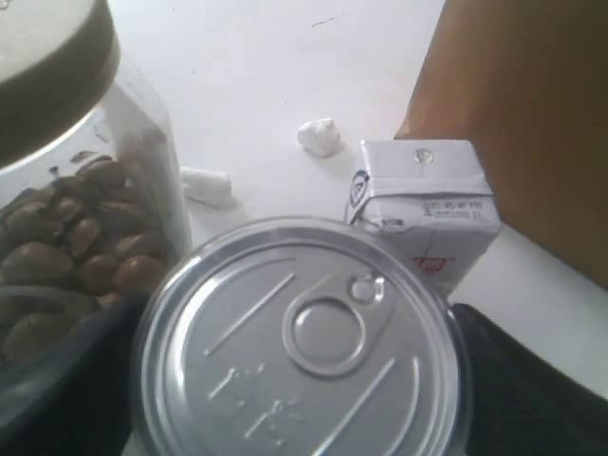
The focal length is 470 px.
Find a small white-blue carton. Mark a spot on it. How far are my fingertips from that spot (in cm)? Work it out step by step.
Where the fingertips would meet: pixel (300, 332), depth ≈ 12.0 cm
Small white-blue carton: pixel (423, 203), depth ≈ 15.8 cm
Ahead = object depth - fingertip depth = 15.8 - 12.0 = 3.8 cm
Right of the fingertips ≈ 4.1 cm
Down from the fingertips ≈ -3.3 cm
Distance = sqrt(ahead^2 + right^2 + down^2) = sqrt(3.8^2 + 4.1^2 + (-3.3)^2) = 6.5 cm
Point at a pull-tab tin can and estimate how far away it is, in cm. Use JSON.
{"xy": [299, 343], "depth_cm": 9.1}
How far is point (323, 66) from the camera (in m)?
0.373
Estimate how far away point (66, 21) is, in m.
0.111
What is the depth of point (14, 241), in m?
0.117
